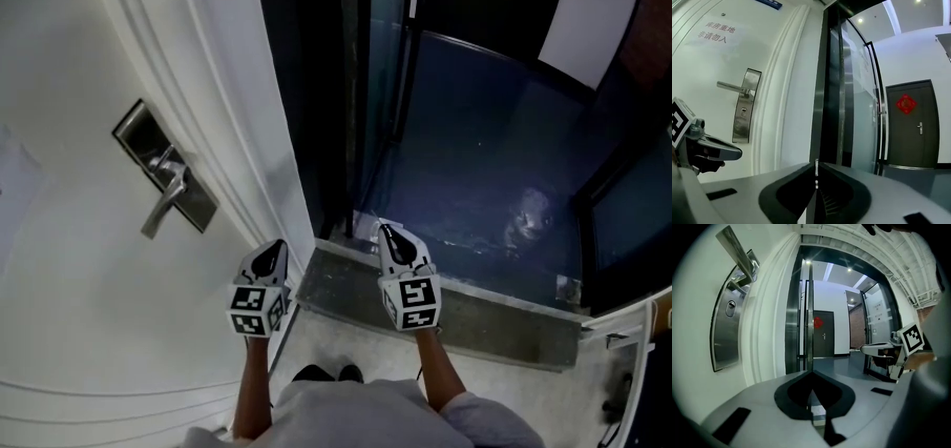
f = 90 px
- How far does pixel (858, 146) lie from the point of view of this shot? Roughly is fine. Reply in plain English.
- Along the camera's viewing axis, pixel (858, 146) is 53 centimetres out.
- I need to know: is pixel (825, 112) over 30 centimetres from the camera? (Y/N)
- Y.
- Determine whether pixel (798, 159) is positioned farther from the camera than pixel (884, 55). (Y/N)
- N.
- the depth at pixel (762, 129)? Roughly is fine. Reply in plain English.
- Measured from the camera, pixel (762, 129) is 35 centimetres away.
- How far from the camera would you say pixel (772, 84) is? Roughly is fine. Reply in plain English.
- The distance from the camera to pixel (772, 84) is 40 centimetres.
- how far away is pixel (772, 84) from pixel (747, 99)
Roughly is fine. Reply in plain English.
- The straight-line distance between pixel (747, 99) and pixel (772, 84) is 13 centimetres.
